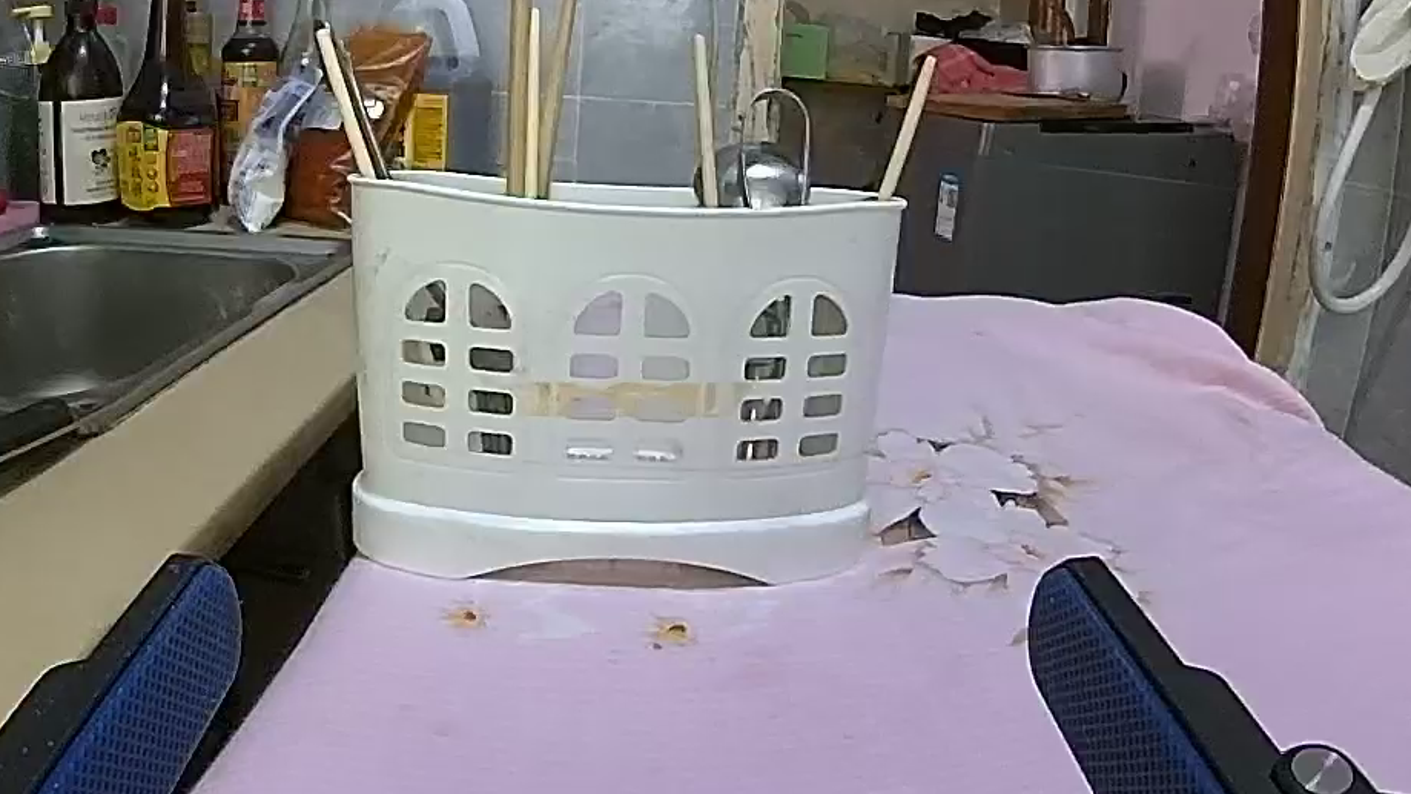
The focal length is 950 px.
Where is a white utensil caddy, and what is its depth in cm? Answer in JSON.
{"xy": [590, 370], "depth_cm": 29.0}
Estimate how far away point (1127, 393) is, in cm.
50.1
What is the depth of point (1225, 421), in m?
0.455
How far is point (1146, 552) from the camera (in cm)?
32.7
